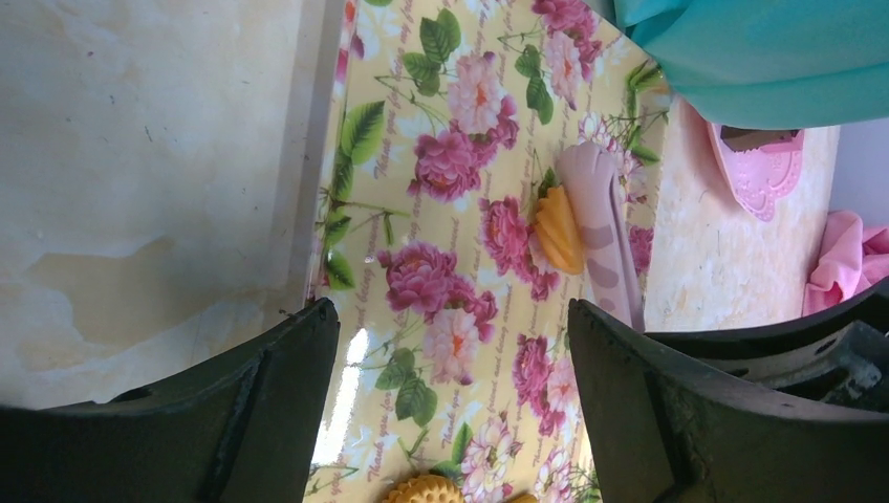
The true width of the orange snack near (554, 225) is two centimetres.
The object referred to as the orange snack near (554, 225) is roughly four centimetres long.
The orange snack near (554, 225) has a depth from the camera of twenty-two centimetres.
